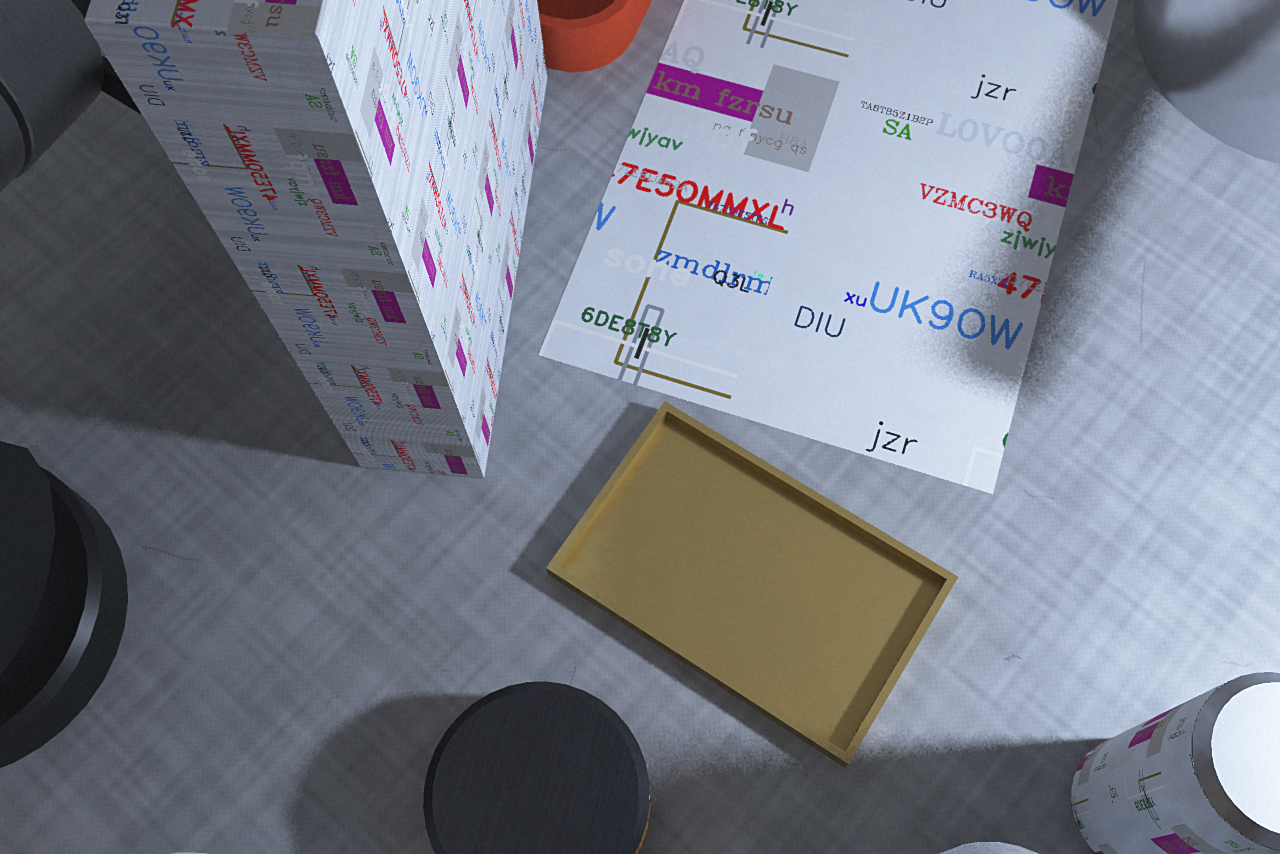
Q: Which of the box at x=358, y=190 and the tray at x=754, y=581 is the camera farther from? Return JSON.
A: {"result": "tray"}
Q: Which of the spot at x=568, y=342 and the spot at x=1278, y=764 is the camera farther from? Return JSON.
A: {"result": "spot at x=568, y=342"}
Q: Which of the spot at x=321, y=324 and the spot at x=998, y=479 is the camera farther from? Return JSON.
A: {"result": "spot at x=998, y=479"}
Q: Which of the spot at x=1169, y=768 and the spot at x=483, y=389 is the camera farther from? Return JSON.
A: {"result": "spot at x=483, y=389"}
